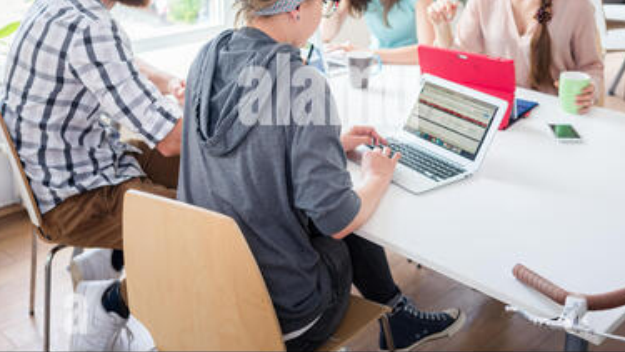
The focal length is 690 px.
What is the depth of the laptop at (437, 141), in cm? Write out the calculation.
Opposite edges: (465, 86), (408, 192)
Physical size across the view ≈ 29.3 cm
Apparent size = √((465 - 408)² + (192 - 86)²) = 120 px
Distance from the camera = focal length · physical size / apparent size = 690 · 29.3 / 120 = 168.5 cm
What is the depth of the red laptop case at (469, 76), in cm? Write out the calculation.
Opposite edges: (417, 48), (514, 117)
Physical size across the view ≈ 32.1 cm
Apparent size = √((514 - 417)² + (117 - 48)²) = 119 px
Distance from the camera = focal length · physical size / apparent size = 690 · 32.1 / 119 = 186.1 cm
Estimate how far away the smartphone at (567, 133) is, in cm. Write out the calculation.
Opposite edges: (548, 125), (581, 139)
Physical size across the view ≈ 9.6 cm
Apparent size = √((581 - 548)² + (139 - 125)²) = 36 px
Distance from the camera = focal length · physical size / apparent size = 690 · 9.6 / 36 = 184.0 cm
